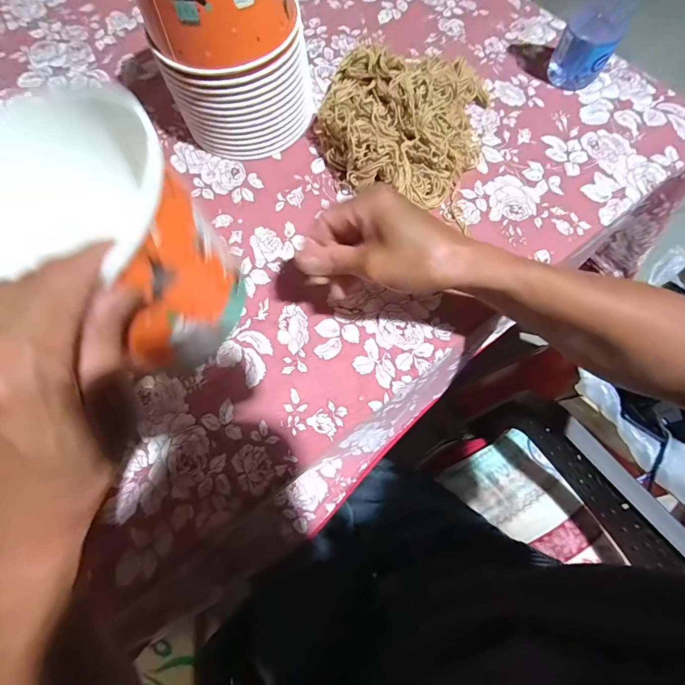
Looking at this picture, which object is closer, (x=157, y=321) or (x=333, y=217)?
(x=157, y=321)

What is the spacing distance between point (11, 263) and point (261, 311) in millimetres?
204

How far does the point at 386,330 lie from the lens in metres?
0.387

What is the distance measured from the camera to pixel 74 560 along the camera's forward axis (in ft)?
0.563

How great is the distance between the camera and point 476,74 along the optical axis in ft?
1.624

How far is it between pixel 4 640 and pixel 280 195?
427 millimetres

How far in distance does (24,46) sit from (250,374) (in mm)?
632

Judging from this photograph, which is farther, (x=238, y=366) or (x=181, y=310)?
(x=238, y=366)

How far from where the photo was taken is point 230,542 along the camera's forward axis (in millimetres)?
424

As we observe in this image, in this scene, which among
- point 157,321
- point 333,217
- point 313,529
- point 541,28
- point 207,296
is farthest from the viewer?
point 541,28

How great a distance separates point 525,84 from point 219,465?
0.605 meters

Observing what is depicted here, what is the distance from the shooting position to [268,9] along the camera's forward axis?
34.5 centimetres

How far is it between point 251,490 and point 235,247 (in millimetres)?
264

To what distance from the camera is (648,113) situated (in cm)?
46.8

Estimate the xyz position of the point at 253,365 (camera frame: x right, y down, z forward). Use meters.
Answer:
(-0.092, 0.023, 0.381)

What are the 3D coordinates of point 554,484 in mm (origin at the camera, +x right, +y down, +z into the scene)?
(324, 217, 564)

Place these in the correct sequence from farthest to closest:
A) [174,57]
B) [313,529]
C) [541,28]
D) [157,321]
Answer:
1. [541,28]
2. [313,529]
3. [174,57]
4. [157,321]

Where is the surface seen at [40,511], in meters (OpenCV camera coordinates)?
(-0.123, 0.069, 0.150)

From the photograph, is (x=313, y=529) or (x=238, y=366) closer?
(x=238, y=366)

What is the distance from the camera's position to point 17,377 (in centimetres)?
13.5

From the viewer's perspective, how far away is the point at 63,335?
0.148m

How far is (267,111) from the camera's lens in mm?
440

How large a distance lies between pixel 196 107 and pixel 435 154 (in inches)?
10.96
